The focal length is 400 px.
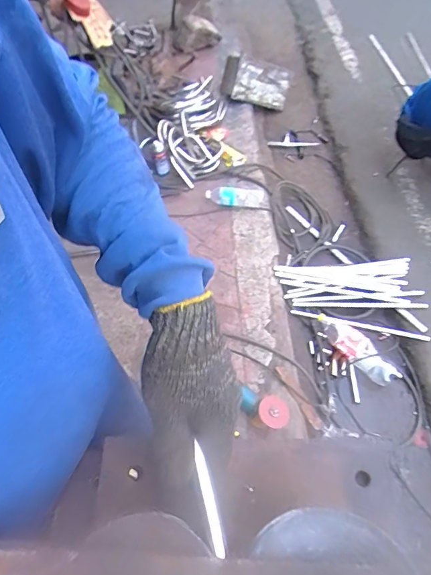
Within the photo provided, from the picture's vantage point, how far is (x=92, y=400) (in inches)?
12.49

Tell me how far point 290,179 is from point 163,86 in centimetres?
78.4

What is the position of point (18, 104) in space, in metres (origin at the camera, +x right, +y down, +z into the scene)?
(-0.114, -0.106, 0.227)

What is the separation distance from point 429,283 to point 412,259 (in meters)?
0.12

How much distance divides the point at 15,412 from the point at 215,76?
2.07 meters

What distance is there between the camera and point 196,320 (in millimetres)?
298

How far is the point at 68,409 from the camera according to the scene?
0.29 metres

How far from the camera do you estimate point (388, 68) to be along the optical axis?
1.88 m

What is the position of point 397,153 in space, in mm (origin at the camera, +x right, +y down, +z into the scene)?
(857, -634, 1851)

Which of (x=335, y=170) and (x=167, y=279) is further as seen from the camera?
(x=335, y=170)

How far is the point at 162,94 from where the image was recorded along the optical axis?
188.7 centimetres

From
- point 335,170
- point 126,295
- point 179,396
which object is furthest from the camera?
point 335,170

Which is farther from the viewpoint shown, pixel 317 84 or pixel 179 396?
pixel 317 84

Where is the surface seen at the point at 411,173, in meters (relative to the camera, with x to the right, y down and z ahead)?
(0.912, -0.528, 1.823)

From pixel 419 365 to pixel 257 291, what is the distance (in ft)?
2.10

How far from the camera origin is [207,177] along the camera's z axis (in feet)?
5.58

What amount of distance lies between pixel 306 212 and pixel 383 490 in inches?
63.77

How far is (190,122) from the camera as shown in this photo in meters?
1.79

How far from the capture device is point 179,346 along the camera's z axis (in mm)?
294

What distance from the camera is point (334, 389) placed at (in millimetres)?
1440

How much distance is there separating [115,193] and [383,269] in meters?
1.50

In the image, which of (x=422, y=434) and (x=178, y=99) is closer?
(x=422, y=434)

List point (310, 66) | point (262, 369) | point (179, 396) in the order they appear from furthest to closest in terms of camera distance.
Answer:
point (310, 66)
point (262, 369)
point (179, 396)
